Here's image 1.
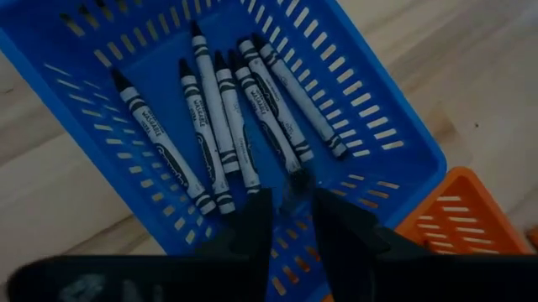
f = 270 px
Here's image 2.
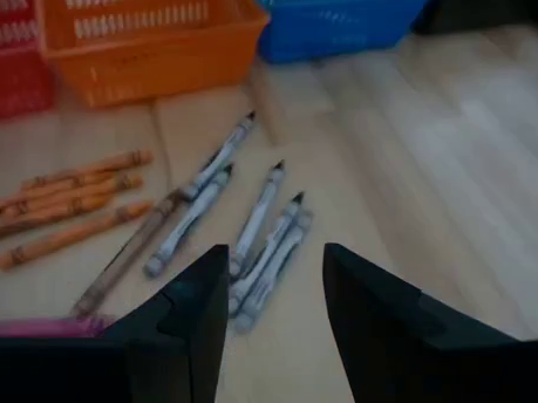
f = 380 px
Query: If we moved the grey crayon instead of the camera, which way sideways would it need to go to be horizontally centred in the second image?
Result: Right
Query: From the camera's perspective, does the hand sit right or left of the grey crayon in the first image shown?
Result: Right
